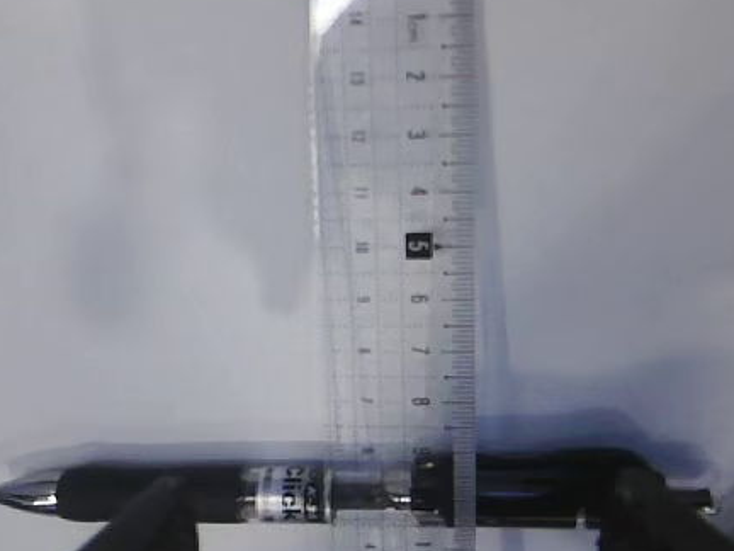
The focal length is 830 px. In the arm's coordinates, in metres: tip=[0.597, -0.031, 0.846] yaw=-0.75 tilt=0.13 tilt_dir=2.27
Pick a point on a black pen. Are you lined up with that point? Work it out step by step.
Black pen: pixel (349, 490)
Spot straight below the gripper: (417, 364)
Offset right in the image ~ -0.014 m
Offset up in the image ~ -0.028 m
Image right, in the arm's axes = (cos(yaw), sin(yaw)) = (cos(-0.75), sin(-0.75)) = (0.732, -0.682)
Image up, in the arm's axes = (-sin(yaw), cos(yaw)) = (0.682, 0.732)
Move = offset right * image right + offset up * image up = -0.014 * (0.732, -0.682) + (-0.028) * (0.682, 0.732) = (-0.029, -0.011) m
Target = tip + move = (0.597, -0.031) + (-0.029, -0.011) = (0.568, -0.042) m
Distance to move = sqrt((-0.029)**2 + (-0.011)**2) = 0.031 m
Lined up (within 0.02 m)? 0.031 >= 0.02, so no
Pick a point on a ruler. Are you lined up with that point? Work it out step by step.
Ruler: pixel (393, 286)
Spot straight below the gripper: (417, 364)
Offset right in the image ~ -0.006 m
Offset up in the image ~ 0.015 m
Image right, in the arm's axes = (cos(yaw), sin(yaw)) = (cos(-0.75), sin(-0.75)) = (0.732, -0.682)
Image up, in the arm's axes = (-sin(yaw), cos(yaw)) = (0.682, 0.732)
Move = offset right * image right + offset up * image up = -0.006 * (0.732, -0.682) + 0.015 * (0.682, 0.732) = (0.006, 0.015) m
Target = tip + move = (0.597, -0.031) + (0.006, 0.015) = (0.603, -0.016) m
Distance to move = sqrt(0.006**2 + 0.015**2) = 0.016 m
Lined up (within 0.02 m)? 0.016 < 0.02, so yes
